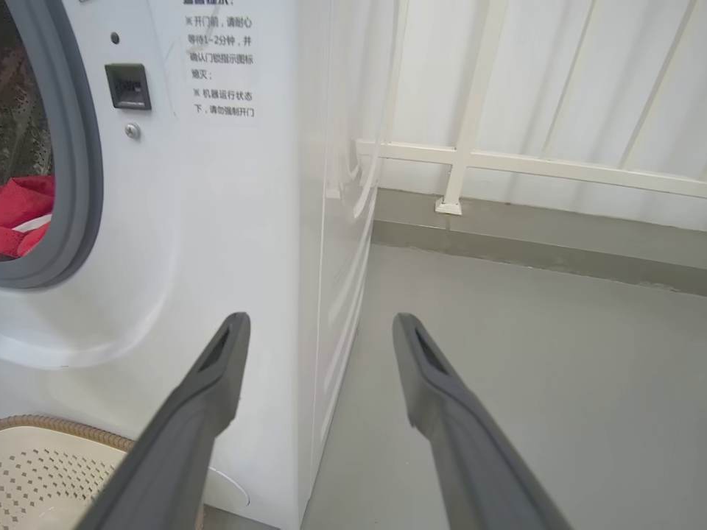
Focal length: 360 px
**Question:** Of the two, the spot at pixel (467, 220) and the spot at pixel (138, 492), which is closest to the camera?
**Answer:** the spot at pixel (138, 492)

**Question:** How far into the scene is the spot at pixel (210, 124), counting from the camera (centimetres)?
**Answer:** 16.7 cm

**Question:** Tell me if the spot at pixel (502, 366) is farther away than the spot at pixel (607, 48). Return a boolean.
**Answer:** false

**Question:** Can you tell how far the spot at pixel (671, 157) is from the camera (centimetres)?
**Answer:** 102.8 cm

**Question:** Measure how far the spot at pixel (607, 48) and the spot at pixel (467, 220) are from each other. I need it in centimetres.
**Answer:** 51.3 cm

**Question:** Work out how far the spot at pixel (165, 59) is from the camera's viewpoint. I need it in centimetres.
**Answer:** 15.5 cm

